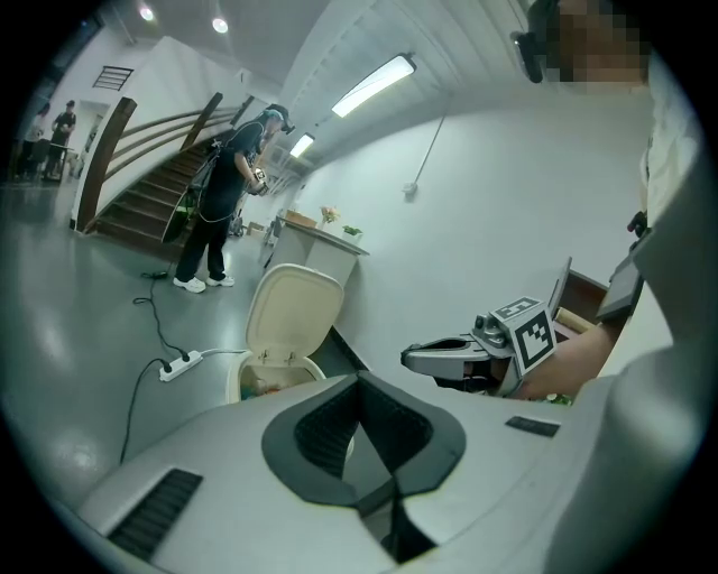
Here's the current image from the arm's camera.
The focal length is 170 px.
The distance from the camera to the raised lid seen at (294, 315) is 36 cm.
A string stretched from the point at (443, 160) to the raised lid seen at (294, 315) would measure 151 cm.
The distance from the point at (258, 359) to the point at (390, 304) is 91 cm.
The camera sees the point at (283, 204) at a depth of 502 cm.
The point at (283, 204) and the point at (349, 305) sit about 524 cm from each other.
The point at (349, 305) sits 142 cm from the camera.
